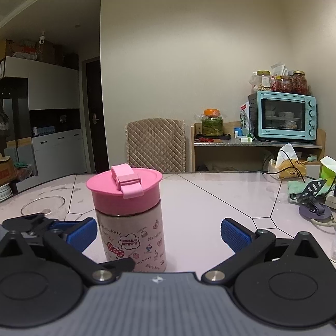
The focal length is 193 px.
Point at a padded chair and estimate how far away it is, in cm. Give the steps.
Pixel: (156, 144)
Edges: (126, 146), (185, 144)
Size in the image = sqrt((185 - 126)**2 + (146 - 144)**2) = 59 px
Real size ~ 41.5 cm
Depth = focal length * real size / size in the image = 193 * 41.5 / 59 = 135.8 cm
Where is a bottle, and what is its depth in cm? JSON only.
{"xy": [129, 227], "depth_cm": 20.3}
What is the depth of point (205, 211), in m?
0.41
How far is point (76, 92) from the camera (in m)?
2.79
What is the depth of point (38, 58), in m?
1.84
